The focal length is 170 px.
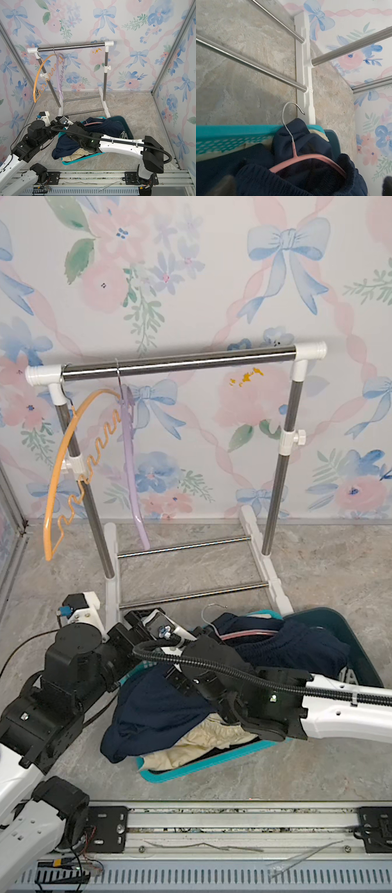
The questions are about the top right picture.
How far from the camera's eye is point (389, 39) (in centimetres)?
65.4

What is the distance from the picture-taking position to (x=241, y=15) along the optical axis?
41.0cm

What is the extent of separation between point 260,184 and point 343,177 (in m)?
0.227

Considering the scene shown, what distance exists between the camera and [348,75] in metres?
0.889

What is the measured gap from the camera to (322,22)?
2.065ft

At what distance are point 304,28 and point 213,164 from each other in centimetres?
46.3

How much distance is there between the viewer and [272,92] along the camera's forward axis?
17.24 inches

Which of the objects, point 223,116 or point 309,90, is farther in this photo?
point 309,90

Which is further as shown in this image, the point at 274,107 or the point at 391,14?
the point at 391,14

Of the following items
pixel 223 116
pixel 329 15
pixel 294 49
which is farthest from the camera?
pixel 329 15

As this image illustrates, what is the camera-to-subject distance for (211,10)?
13.72 inches

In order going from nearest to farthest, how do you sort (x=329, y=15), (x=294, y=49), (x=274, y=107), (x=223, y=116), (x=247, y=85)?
(x=223, y=116) < (x=247, y=85) < (x=274, y=107) < (x=294, y=49) < (x=329, y=15)

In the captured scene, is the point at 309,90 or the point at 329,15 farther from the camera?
the point at 329,15

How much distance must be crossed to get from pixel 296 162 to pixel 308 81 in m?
0.276

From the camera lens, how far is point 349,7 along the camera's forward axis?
0.563m

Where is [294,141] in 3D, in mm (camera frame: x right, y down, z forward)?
(2, 64, 282)

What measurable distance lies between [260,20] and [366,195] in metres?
0.467

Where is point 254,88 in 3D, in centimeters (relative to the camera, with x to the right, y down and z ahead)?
(-8.7, -2.1, 39.6)

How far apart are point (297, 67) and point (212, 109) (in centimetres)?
28.7

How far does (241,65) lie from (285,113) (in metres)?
0.160

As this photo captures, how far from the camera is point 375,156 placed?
784 millimetres

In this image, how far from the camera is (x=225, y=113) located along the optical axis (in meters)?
0.331

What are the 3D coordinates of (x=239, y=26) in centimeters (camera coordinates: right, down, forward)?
(-12.3, -15.5, 39.8)
